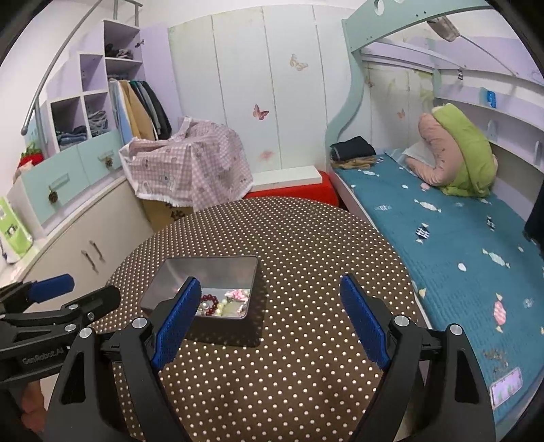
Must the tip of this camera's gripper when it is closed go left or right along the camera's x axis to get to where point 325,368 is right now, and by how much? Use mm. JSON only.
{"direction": "right", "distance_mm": 62}

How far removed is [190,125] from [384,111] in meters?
1.588

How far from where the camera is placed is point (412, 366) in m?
0.045

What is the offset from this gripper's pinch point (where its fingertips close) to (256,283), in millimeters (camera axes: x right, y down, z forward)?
(-15, 29, 109)

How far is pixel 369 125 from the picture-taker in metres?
1.480

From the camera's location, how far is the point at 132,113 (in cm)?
98.8

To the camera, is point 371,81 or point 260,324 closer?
point 260,324

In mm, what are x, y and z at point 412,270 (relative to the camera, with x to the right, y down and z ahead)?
(513, 155, 607)

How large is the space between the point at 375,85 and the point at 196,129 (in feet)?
4.845

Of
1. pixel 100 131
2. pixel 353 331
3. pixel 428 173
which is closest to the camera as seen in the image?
pixel 353 331

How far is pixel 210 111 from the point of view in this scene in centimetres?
146.5

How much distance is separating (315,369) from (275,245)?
234 mm

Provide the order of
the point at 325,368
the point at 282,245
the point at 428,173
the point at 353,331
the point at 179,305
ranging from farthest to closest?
the point at 428,173, the point at 282,245, the point at 353,331, the point at 325,368, the point at 179,305

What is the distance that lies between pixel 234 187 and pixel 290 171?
19.89 inches

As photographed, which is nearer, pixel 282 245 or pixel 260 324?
pixel 260 324

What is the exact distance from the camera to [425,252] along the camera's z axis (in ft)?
2.136

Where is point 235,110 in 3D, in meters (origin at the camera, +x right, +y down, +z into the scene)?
(-0.261, -0.915, 1.474)

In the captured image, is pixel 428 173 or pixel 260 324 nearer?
pixel 260 324

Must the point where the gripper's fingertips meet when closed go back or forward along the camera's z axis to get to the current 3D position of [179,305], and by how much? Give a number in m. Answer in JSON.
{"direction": "back", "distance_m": 0.042}

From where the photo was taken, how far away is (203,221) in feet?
1.670

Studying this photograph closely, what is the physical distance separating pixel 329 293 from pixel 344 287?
0.597ft

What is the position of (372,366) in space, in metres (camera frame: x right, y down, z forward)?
(0.115, 0.155, 0.173)

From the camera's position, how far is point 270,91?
1392mm

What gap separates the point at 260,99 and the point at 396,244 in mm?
1392

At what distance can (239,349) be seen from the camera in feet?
0.732

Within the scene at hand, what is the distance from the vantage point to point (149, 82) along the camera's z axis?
1197mm

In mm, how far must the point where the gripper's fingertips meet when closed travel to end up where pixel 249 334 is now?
111
